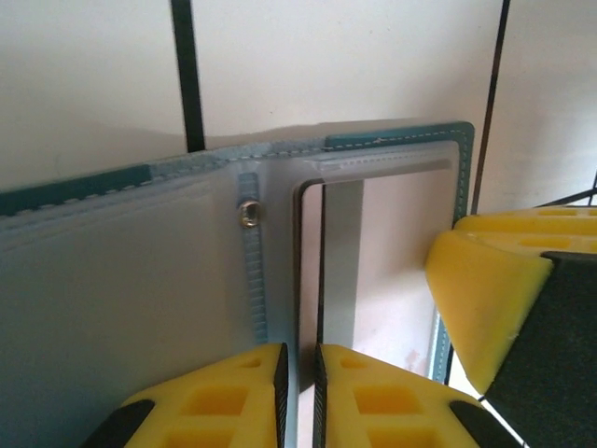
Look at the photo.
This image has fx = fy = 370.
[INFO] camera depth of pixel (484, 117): 12.2 centimeters
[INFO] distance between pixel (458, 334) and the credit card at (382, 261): 2.6 centimeters
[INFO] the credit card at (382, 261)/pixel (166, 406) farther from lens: The credit card at (382, 261)
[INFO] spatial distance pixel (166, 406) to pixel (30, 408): 2.7 centimeters
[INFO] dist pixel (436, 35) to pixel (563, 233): 6.5 centimeters
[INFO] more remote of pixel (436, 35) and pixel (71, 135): Pixel (436, 35)
